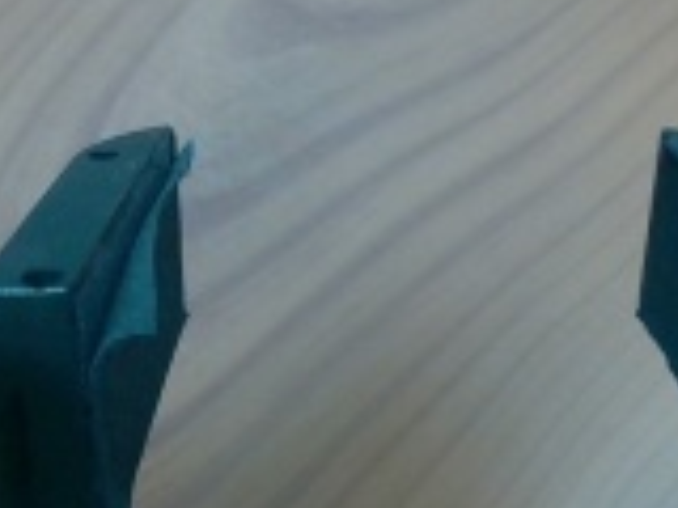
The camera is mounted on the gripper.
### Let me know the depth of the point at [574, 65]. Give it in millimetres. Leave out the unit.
181

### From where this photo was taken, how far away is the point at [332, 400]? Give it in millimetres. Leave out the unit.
164

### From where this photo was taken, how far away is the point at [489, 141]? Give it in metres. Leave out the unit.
0.176

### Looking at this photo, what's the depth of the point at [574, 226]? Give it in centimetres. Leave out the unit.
17.2

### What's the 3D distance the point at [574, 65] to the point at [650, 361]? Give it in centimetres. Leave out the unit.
5.9

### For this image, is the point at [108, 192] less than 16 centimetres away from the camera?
yes

